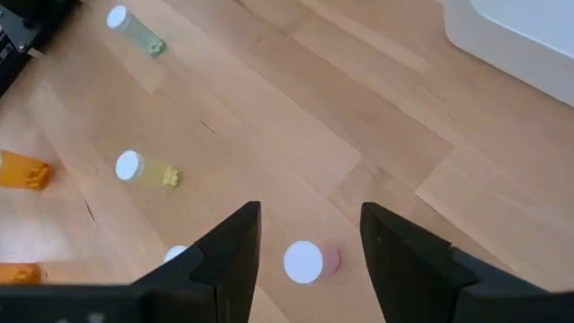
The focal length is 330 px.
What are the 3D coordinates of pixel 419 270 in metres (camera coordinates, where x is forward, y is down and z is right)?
(0.070, 0.023, 0.028)

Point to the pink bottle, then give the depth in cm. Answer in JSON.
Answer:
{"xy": [304, 261], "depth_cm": 21.1}

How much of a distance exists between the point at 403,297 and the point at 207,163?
27.4cm

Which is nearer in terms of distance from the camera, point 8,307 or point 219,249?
point 8,307

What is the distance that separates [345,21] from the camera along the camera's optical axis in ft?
1.022

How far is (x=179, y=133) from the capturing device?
35.0cm

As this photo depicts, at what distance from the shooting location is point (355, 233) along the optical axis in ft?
0.864

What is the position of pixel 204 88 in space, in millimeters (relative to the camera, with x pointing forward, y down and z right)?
(352, -78, -89)

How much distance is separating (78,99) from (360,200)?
1.263 ft

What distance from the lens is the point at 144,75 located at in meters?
0.391

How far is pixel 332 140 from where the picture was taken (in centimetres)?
28.8

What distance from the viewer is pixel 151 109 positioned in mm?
374

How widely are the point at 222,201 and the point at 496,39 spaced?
24.9cm

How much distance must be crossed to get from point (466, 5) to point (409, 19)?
81 millimetres

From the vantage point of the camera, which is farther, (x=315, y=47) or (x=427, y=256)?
(x=315, y=47)

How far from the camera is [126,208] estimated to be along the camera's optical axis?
0.351 metres

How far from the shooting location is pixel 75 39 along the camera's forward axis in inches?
18.03

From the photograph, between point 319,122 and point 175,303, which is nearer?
point 175,303
